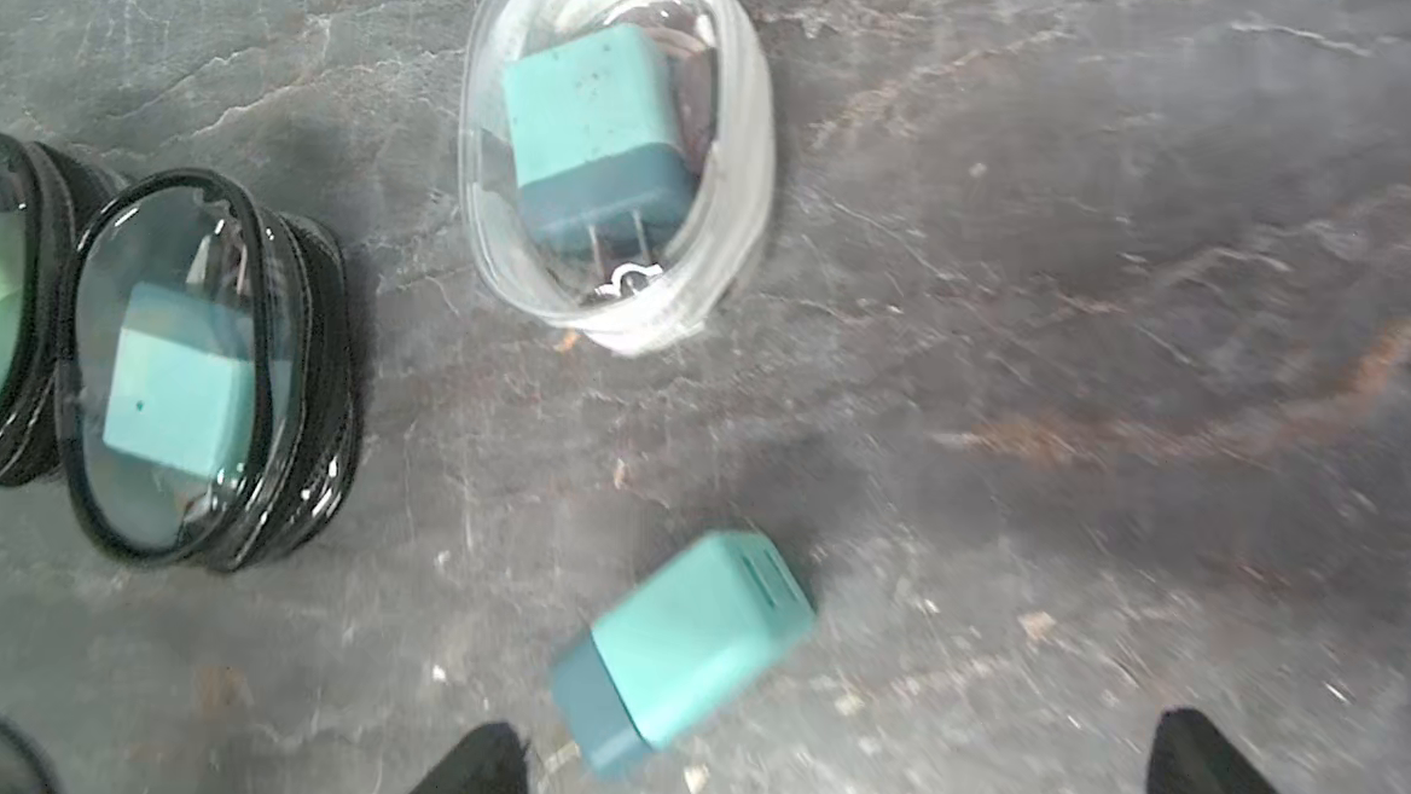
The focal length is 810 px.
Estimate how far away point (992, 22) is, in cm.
21.9
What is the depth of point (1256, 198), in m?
0.19
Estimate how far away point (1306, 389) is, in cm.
18.2
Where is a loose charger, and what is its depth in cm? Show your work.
Pixel: (690, 650)
Endpoints: (631, 592), (722, 705)
Size in the image = √((722 - 631)² + (705 - 592)²) = 145 px
Real size ≈ 2.8 cm
Distance = focal length × real size / size in the image = 810 × 2.8 / 145 = 15.6 cm
